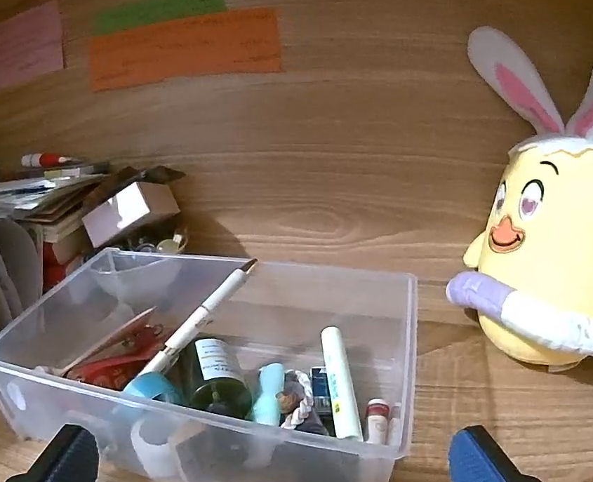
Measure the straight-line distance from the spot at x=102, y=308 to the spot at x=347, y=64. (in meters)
0.304 m.
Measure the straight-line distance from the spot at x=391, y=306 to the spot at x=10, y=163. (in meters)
0.482 m.
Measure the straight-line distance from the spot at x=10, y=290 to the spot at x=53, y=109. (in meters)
0.222 m.
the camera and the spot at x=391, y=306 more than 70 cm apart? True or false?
False.
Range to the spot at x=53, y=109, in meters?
0.429 m.
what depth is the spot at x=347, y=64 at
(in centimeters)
37.2 cm.
